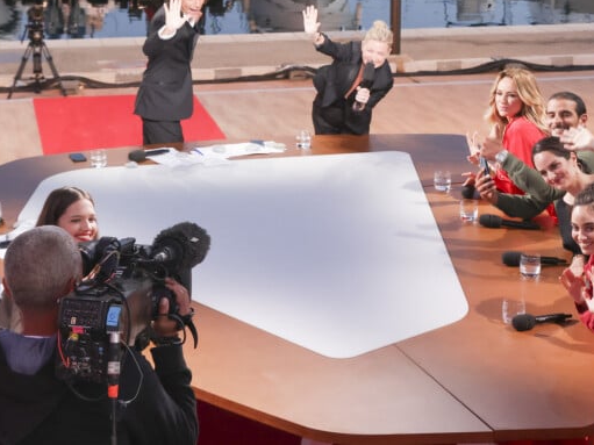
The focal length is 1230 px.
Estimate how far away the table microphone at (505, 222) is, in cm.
580.5
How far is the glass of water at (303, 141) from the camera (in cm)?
737.1
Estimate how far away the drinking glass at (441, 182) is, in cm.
642.0
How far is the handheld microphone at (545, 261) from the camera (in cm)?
527.7
